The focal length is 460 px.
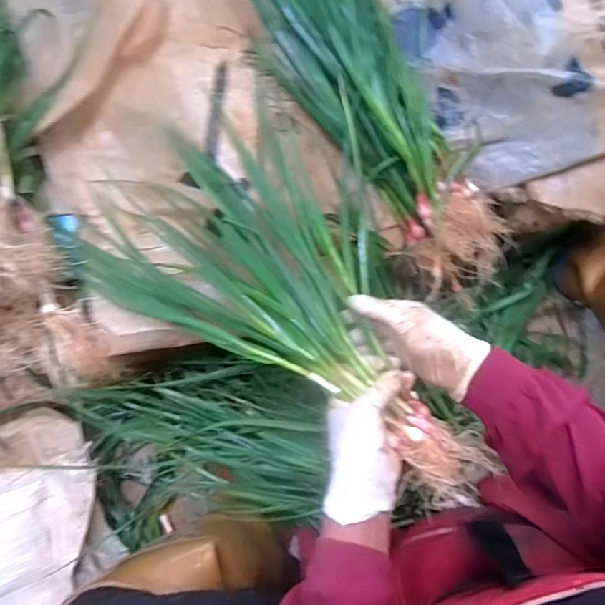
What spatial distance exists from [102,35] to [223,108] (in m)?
0.206

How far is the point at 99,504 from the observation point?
696 millimetres

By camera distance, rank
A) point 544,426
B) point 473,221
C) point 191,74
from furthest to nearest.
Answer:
point 473,221
point 191,74
point 544,426

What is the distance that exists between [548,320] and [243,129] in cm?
60.1

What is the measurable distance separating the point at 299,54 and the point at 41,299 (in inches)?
17.65

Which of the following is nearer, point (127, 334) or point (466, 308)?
point (127, 334)

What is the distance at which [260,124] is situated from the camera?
0.567 metres

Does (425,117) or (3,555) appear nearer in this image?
(425,117)

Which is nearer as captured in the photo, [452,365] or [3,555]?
[452,365]

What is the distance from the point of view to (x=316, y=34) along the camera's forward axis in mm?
587

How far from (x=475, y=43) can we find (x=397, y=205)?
0.236 m

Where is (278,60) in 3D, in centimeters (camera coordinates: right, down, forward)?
(-3.2, -32.4, 58.5)

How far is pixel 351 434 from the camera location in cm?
41.3

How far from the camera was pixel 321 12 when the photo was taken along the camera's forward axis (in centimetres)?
59.0

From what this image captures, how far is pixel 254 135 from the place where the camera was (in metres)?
0.560

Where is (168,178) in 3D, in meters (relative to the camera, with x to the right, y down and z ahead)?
(-0.171, -0.162, 0.585)

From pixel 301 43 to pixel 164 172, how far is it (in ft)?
0.827

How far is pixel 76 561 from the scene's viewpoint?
2.193 ft

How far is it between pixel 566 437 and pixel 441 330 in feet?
0.420

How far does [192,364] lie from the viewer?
69.6 cm

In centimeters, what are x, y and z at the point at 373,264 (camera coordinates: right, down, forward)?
(9.8, -5.4, 61.9)

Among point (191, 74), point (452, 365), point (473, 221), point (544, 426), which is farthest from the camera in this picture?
point (473, 221)

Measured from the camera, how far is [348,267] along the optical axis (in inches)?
19.43
